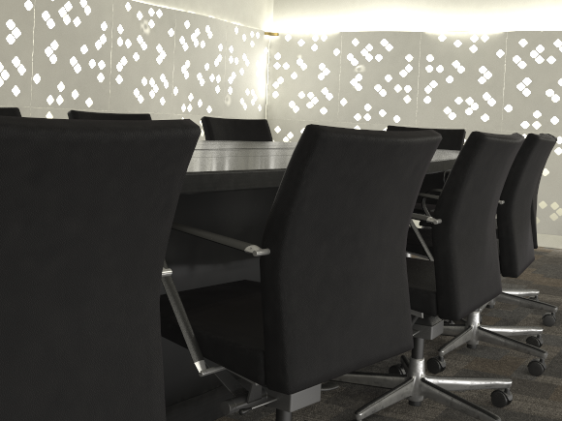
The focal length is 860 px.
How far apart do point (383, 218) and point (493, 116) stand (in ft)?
13.9

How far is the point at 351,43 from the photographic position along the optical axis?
604cm

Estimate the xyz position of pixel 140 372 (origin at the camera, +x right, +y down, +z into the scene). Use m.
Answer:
(-0.18, 0.21, 1.14)

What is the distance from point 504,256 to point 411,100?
3368 millimetres

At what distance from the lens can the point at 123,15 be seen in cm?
490

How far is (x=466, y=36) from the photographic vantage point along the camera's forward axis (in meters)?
5.67

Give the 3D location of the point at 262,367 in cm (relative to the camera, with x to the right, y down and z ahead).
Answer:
(-3, 26, 146)

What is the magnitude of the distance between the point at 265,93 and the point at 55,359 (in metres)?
5.45

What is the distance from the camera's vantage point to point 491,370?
273 centimetres

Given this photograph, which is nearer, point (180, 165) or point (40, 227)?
point (40, 227)

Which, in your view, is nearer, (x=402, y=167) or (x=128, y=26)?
(x=402, y=167)

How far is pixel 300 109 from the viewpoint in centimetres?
626

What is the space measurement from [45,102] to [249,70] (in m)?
2.03

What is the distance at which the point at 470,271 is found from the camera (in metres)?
2.09

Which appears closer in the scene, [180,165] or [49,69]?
[180,165]

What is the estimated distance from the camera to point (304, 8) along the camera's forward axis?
6362mm

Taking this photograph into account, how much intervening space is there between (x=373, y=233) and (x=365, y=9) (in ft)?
15.8

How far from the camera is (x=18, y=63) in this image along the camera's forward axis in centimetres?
432

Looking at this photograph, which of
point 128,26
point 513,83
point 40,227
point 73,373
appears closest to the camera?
point 40,227

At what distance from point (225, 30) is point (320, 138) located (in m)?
4.62

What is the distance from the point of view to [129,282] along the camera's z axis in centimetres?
112

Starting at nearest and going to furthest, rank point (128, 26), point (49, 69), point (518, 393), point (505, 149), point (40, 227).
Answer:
1. point (40, 227)
2. point (505, 149)
3. point (518, 393)
4. point (49, 69)
5. point (128, 26)

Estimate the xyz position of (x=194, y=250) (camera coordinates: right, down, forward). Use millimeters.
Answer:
(-206, 93, 2070)
